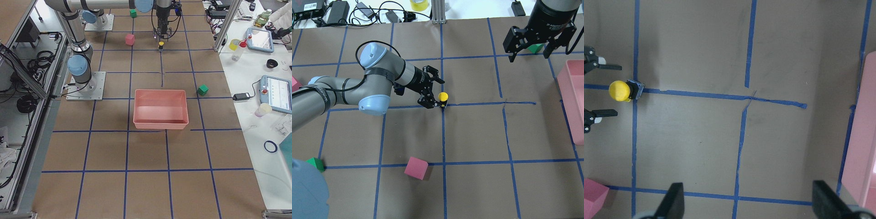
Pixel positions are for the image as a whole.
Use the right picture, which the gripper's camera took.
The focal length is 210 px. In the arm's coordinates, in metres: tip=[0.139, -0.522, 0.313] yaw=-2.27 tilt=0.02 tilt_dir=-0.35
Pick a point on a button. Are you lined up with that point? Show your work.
Button: pixel (621, 90)
Where the gripper would land: (738, 124)
Offset right in the image: about -0.212 m
Offset up in the image: about 0.080 m
Image right, in the arm's axes = (cos(yaw), sin(yaw)) = (cos(-2.27), sin(-2.27)) = (-0.644, -0.765)
Image up, in the arm's axes = (-sin(yaw), cos(yaw)) = (0.765, -0.644)
Move = offset right * image right + offset up * image up = -0.212 * (-0.644, -0.765) + 0.080 * (0.765, -0.644) = (0.198, 0.111) m
Goal = tip + move = (0.139, -0.522) + (0.198, 0.111) = (0.337, -0.411) m
Length of the move = sqrt(0.198^2 + 0.111^2) = 0.227 m
Lined up (within 0.02 m)? 0.227 >= 0.02, so no
